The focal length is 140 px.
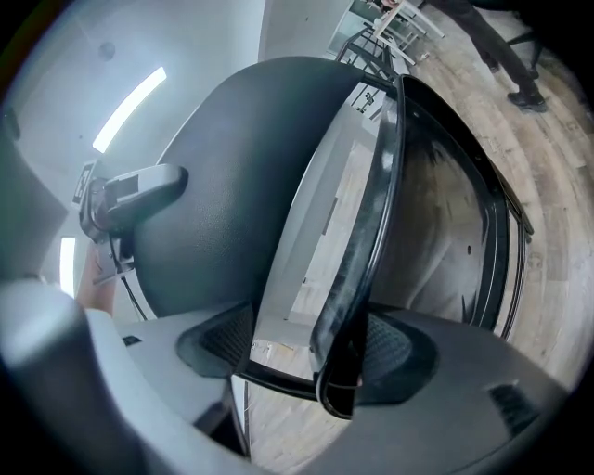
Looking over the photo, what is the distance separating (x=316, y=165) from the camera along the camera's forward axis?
20.1 cm

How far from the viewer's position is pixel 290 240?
7.97 inches

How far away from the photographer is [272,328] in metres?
0.216

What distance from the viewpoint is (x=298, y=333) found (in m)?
0.226

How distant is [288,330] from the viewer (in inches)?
8.77

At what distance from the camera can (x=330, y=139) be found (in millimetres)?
206

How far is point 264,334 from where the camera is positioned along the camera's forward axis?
0.685ft
